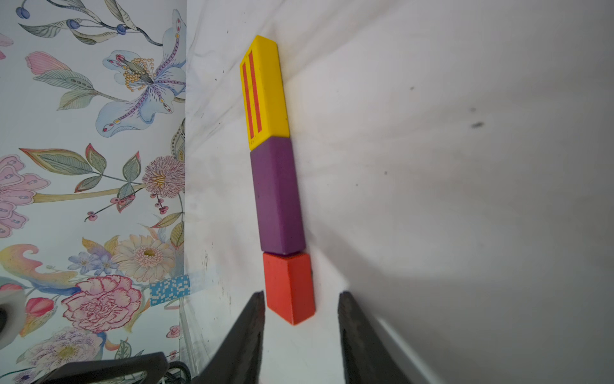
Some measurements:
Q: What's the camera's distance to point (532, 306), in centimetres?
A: 5.0 centimetres
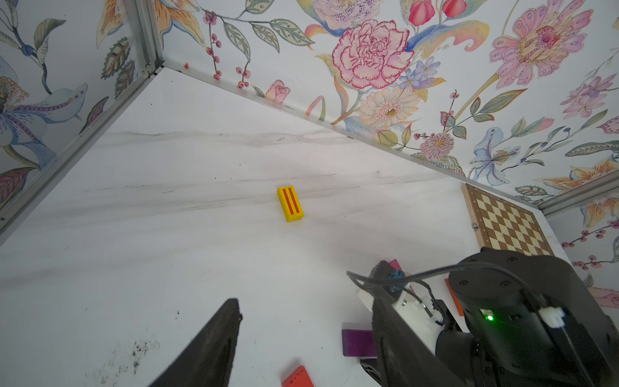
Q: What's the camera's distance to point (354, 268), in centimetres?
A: 36.4 centimetres
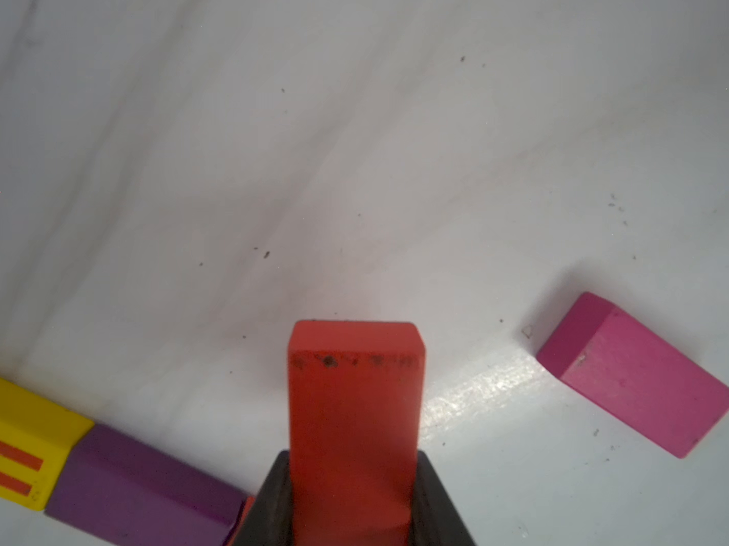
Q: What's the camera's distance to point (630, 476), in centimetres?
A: 14.5 centimetres
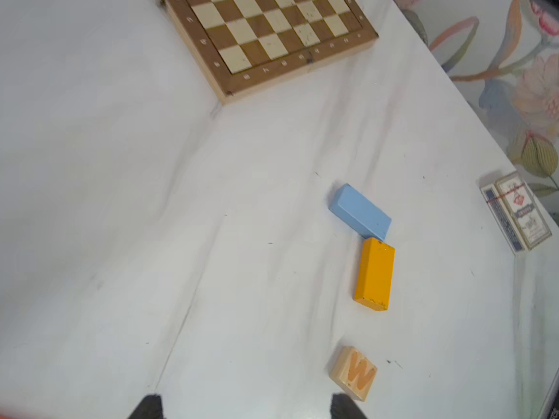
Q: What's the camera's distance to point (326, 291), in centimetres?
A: 30.5 centimetres
